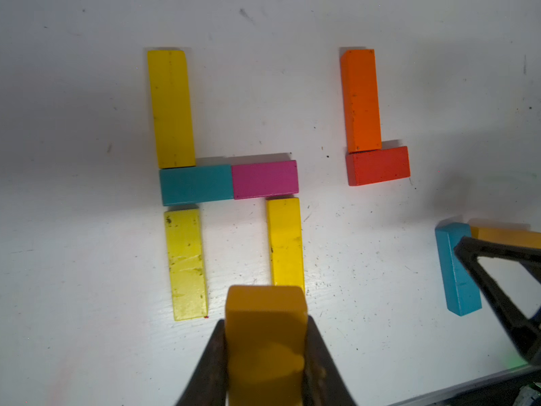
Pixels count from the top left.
Compute the depth of the spot at pixel [167, 176] in camera coordinates. Report lengths in cm. Roughly is fine. Answer: 18
Quick one: the spot at pixel [66, 17] nearer the lens than the spot at pixel [420, 305]? Answer: yep
Let me know the depth of the spot at pixel [387, 270]. Report lengths in cm. Roughly is fine. Answer: 25
